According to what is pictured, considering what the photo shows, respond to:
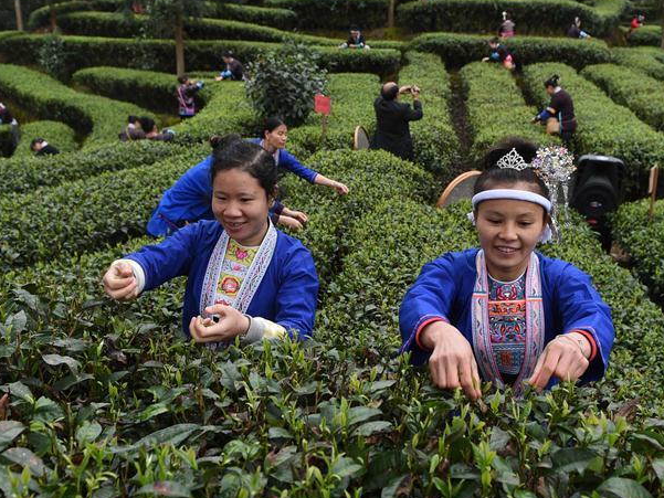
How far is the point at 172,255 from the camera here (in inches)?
116

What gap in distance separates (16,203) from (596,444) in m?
6.57

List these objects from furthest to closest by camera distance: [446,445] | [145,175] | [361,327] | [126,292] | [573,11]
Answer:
[573,11]
[145,175]
[361,327]
[126,292]
[446,445]

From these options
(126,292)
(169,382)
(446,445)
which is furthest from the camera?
(126,292)

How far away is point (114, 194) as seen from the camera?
7.00 metres

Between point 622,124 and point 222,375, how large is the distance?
10042 millimetres

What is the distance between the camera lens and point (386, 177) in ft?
25.1

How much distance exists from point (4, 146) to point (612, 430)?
70.0 feet

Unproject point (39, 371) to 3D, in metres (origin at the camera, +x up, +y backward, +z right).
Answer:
(-0.41, -2.07, -0.98)

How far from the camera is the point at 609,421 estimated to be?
1684 millimetres

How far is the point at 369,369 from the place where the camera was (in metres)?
2.03

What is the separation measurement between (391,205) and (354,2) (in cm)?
2057

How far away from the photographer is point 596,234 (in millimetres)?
6722

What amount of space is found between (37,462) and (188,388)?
0.53 meters

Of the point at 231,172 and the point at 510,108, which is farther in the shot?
the point at 510,108

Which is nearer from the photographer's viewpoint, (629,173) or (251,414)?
(251,414)

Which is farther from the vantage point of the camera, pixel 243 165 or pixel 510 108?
pixel 510 108

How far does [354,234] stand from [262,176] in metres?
3.10

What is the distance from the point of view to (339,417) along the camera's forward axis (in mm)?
1595

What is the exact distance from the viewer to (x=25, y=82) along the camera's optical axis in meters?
22.8

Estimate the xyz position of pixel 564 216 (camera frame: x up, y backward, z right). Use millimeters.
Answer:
(381, -6670, 2771)

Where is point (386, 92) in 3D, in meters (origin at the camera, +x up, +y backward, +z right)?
(2.34, -8.52, 0.82)

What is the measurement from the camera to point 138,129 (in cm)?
1241
